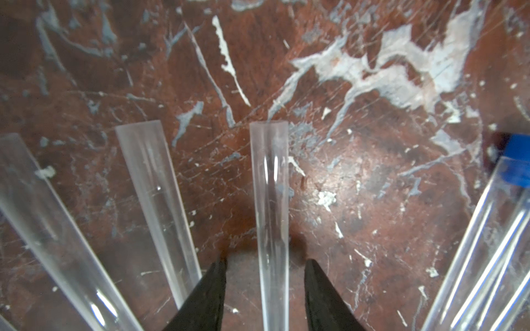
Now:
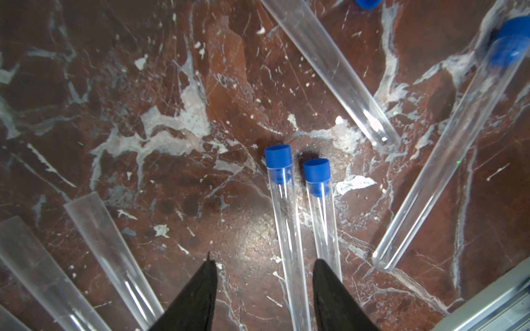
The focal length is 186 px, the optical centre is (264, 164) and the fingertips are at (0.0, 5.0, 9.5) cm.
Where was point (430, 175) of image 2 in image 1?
out of view
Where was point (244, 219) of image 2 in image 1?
[427, 215]
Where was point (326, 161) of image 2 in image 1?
out of view
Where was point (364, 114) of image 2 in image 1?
out of view
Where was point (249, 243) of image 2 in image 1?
[415, 245]
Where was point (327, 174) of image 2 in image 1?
out of view
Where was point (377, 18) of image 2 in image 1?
out of view
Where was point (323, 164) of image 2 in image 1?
out of view
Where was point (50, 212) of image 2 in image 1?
[199, 130]
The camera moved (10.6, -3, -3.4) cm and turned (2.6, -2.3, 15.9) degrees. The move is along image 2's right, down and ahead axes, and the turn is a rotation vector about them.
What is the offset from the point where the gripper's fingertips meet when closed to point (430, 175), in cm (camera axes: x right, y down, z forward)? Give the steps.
Match in image 1: out of view, so can't triangulate
Depth by eye ≈ 12.7 cm
Right of the camera = (x − centre x) × depth / focal length = (430 − 264) × 12.7 / 186 = 11.3 cm
Down from the camera = (y − centre y) × depth / focal length = (175 − 164) × 12.7 / 186 = 0.8 cm
Offset = (right, down, depth) − fingertips = (11.3, 0.8, 12.7) − (0.0, 5.0, 9.5) = (11.3, -4.2, 3.2) cm
Would the fingertips close on that exact spot? no
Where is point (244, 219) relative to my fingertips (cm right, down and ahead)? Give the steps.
Match in image 1: (427, 215)
Lens distortion: small
Without the rotation = (427, 215) rotated by (-2.6, 2.3, -15.9) degrees = (451, 176)
Disparity in x = 451 − 244 = 207 px
Pixels from centre = 451 − 264 = 187 px
Depth = (focal length × move right − pixels from centre × move ahead) / disparity = (186 × 10.6 − 187 × (-3.4)) / 207 = (1971.6 − (-635.8)) / 207 = 2607.4 / 207 = 12.6 cm
Right of the camera ≈ -1.3 cm
Down from the camera ≈ 3.4 cm
Offset = (right, down, depth) − fingertips = (-1.3, 3.4, 12.6) − (0.0, 5.0, 9.5) = (-1.3, -1.6, 3.1) cm
Would the fingertips close on that exact spot? no
